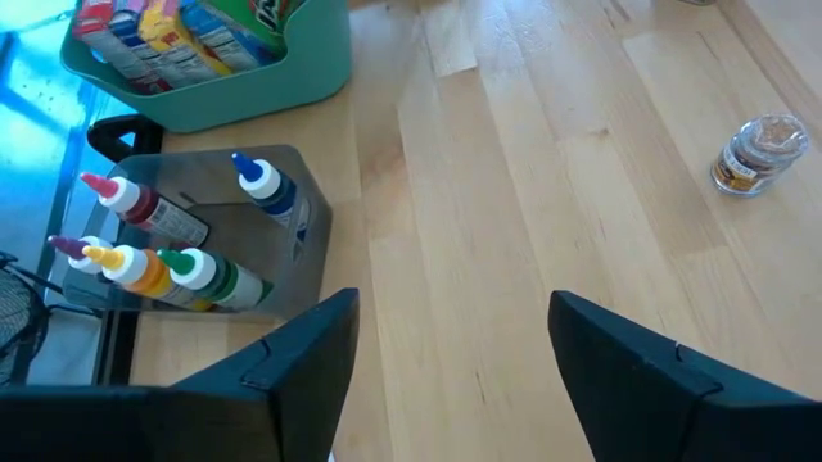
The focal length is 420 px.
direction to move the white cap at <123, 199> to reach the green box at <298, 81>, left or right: right
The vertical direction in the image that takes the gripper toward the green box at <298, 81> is up.
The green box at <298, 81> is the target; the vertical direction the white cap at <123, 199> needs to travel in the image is up.
